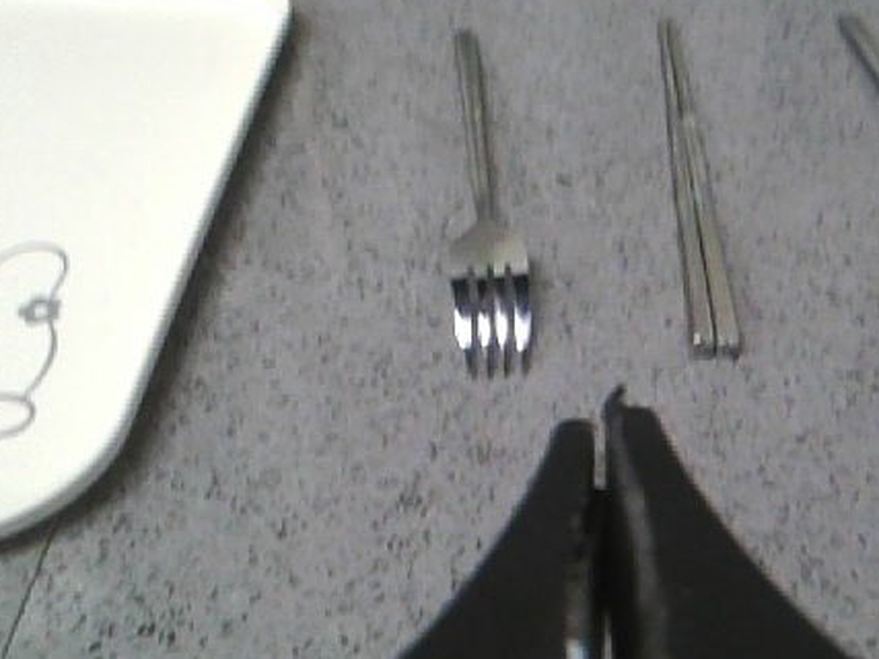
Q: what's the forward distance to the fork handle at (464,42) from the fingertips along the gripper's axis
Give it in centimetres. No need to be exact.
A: 31 cm
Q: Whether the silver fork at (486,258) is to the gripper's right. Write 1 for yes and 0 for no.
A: 0
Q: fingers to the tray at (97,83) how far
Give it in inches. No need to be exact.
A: 13 in
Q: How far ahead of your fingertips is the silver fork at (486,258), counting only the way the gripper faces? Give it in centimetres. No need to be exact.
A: 19 cm
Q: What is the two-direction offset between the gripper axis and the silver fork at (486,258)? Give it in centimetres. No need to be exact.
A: 4 cm to the left / 5 cm down
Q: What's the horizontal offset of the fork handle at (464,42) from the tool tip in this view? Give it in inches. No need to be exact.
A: 2 in to the left
